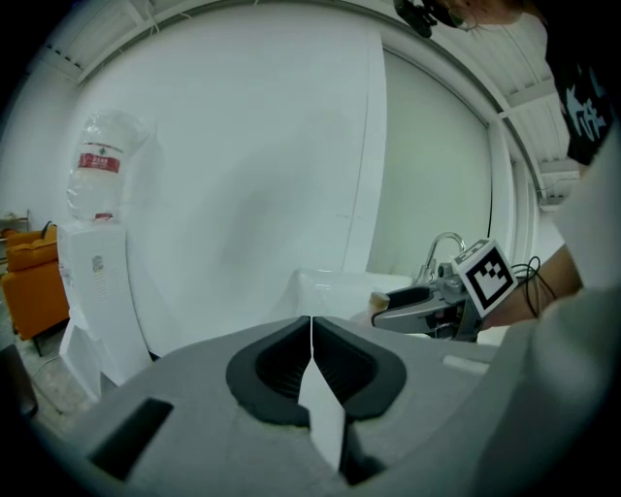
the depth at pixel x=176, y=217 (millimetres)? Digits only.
425
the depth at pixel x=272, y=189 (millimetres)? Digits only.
455
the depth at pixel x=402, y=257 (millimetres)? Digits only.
713
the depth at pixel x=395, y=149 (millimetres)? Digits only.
642
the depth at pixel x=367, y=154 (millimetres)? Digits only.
471
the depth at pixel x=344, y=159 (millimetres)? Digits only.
466
